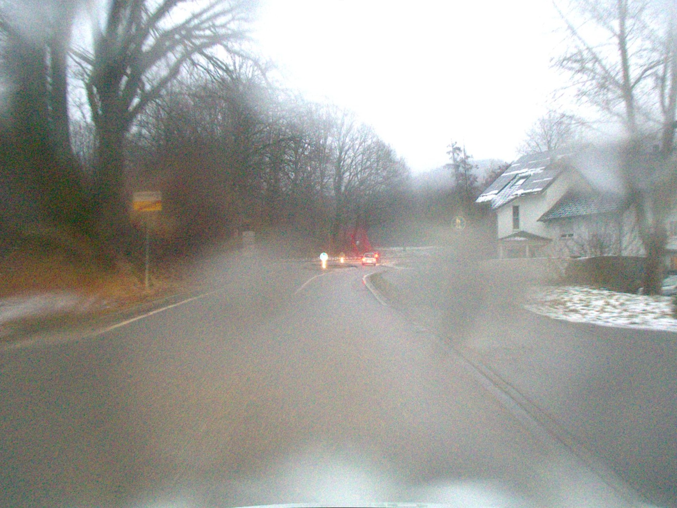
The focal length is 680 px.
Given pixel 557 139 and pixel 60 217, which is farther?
pixel 557 139

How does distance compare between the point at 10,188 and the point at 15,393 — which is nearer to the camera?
the point at 15,393

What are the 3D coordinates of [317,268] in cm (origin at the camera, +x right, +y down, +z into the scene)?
(-169, 110, 5479)

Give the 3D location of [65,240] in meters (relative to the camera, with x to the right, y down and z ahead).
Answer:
(-6.81, -0.31, 17.04)

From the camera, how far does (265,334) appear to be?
1251 centimetres

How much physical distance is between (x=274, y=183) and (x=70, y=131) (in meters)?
41.9

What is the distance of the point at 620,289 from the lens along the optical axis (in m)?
23.4

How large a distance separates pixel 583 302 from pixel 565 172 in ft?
142

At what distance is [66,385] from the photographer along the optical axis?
7628mm

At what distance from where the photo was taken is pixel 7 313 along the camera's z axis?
1253cm

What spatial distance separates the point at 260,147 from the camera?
202 ft

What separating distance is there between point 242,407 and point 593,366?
463cm

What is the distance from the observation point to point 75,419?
620cm

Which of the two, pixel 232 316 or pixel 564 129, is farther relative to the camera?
pixel 564 129

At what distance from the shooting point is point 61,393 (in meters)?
7.08

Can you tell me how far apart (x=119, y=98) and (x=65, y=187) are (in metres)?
2.62

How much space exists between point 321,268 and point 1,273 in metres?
40.1

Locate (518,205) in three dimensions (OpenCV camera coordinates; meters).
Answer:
(16.03, -4.09, 60.70)

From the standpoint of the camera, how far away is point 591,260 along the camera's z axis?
2662 cm

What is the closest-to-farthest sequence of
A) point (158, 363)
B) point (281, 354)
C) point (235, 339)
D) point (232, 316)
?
point (158, 363) < point (281, 354) < point (235, 339) < point (232, 316)

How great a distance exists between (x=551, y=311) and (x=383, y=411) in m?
11.5

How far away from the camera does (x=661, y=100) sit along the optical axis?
23.7 m

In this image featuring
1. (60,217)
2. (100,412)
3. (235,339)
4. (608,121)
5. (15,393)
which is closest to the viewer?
(100,412)
